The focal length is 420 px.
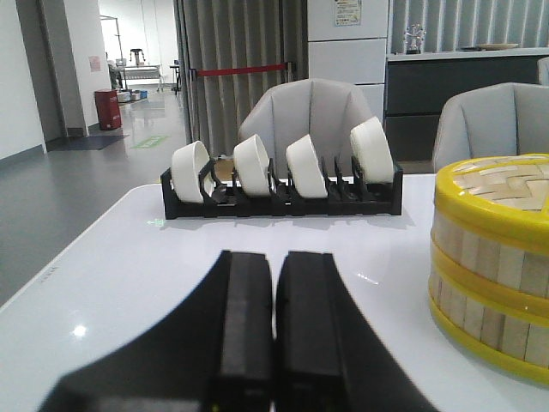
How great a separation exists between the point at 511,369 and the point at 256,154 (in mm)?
474

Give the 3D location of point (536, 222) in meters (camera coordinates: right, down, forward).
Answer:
(0.195, 0.027, 0.317)

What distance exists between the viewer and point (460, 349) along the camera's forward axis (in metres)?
0.390

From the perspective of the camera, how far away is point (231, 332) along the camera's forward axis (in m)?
0.095

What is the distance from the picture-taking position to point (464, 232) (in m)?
0.369

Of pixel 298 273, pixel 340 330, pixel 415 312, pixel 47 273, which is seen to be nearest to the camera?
pixel 340 330

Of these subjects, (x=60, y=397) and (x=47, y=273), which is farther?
(x=47, y=273)

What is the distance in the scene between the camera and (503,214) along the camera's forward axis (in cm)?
33.5

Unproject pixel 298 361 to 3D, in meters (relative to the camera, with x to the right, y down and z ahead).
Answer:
(0.005, 0.036, 0.086)

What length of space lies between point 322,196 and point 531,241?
1.338 ft

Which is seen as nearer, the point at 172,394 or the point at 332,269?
the point at 172,394

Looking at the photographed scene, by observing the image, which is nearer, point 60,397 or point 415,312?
point 60,397

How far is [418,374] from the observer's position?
14.30 inches

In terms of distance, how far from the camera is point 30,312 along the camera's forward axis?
0.479 m

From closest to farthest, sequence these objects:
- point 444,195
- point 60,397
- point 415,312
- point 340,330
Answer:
point 60,397 < point 340,330 < point 444,195 < point 415,312

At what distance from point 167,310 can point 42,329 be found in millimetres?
129

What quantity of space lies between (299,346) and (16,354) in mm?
430

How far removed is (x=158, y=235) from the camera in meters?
0.667

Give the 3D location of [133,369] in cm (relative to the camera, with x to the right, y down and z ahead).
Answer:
(-2.5, 3.2, 7.5)

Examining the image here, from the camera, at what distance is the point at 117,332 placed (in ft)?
1.436

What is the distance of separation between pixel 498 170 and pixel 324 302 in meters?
0.361

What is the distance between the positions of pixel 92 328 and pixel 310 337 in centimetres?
42.3

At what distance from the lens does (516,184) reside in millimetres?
370
